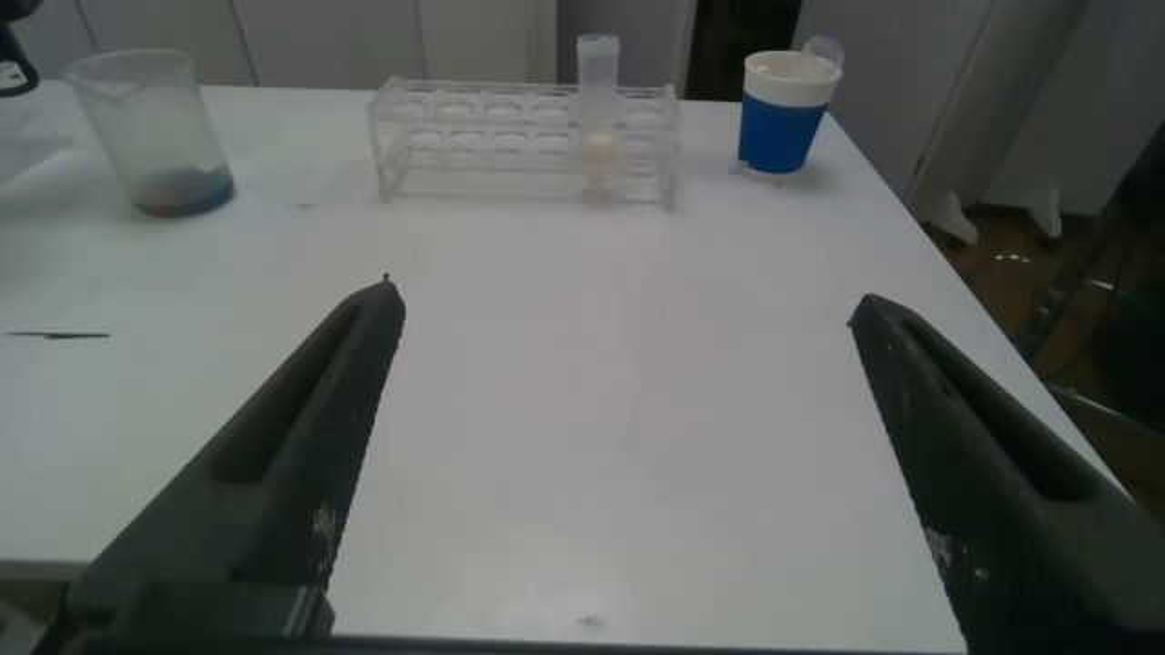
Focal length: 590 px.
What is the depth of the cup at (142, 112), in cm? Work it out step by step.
True size ≈ 12.1 cm
Edge pixels: (121, 51), (178, 214)
Apparent size = √((178 - 121)² + (214 - 51)²) = 173 px
Depth = focal length × true size / apparent size = 590 × 12.1 / 173 = 41.3 cm
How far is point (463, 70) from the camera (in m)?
1.25
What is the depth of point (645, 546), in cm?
26.1
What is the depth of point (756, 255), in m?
0.43
